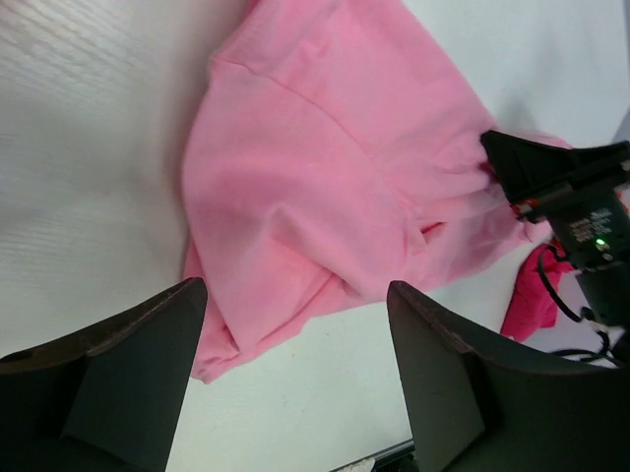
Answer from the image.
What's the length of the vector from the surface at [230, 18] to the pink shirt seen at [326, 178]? About 0.102 metres, straight-line.
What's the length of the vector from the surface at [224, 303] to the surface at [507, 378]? About 0.171 metres, straight-line.
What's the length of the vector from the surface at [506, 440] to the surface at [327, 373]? About 0.326 metres, straight-line.
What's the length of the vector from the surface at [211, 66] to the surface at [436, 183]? About 0.208 metres, straight-line.
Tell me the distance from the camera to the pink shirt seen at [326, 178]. Somewhere near 0.242 metres.
